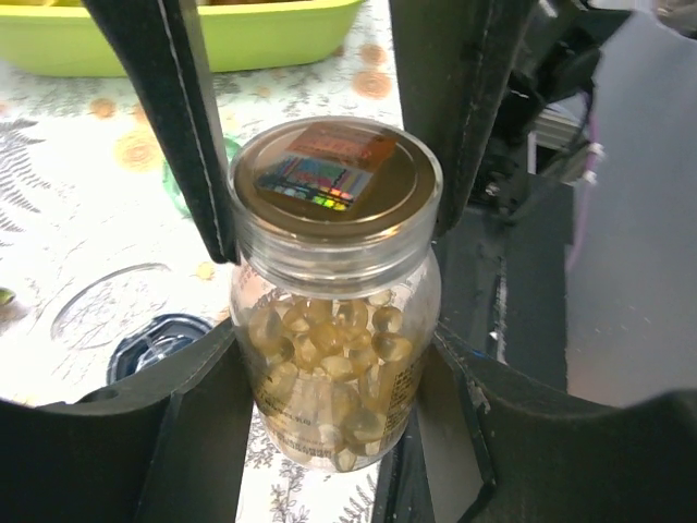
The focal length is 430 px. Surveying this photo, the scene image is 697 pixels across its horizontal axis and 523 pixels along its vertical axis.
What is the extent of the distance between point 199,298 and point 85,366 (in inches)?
3.29

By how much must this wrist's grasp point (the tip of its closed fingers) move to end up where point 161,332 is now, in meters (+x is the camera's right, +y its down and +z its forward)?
(-0.115, 0.026, 0.128)

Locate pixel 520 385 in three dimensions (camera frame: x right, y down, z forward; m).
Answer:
(0.034, 0.023, 0.081)

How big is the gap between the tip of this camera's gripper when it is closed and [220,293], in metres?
0.180

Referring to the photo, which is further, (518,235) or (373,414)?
(518,235)

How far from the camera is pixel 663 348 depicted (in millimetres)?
344

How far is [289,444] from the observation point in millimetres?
118

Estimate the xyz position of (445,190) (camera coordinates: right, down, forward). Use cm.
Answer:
(2.1, -1.5, 8.4)

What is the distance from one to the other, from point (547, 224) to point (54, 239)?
39.5 cm

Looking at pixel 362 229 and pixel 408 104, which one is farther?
pixel 408 104

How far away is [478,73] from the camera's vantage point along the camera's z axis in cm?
6.7

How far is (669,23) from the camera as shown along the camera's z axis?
517mm

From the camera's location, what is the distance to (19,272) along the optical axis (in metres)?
0.293

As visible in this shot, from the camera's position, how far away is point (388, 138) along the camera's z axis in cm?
8.3

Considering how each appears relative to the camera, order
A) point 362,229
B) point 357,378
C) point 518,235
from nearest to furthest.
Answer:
point 362,229 → point 357,378 → point 518,235

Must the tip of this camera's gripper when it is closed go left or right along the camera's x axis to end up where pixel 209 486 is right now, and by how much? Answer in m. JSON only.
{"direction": "left", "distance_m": 0.027}

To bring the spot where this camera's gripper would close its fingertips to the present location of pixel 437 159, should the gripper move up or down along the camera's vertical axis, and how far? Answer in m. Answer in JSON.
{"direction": "up", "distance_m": 0.038}

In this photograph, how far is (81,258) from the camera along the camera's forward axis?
11.92 inches

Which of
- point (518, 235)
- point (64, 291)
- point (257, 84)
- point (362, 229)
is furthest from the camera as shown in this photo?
point (257, 84)

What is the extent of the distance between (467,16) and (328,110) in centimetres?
34.6

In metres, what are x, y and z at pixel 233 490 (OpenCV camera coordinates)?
(-0.028, 0.059, 0.111)

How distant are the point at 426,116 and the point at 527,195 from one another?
0.333 metres

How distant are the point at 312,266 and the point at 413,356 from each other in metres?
0.039

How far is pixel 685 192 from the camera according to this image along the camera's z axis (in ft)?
1.363

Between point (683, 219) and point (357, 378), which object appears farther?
point (683, 219)

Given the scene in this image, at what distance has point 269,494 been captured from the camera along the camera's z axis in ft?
0.860

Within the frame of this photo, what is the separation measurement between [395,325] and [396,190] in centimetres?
2.8
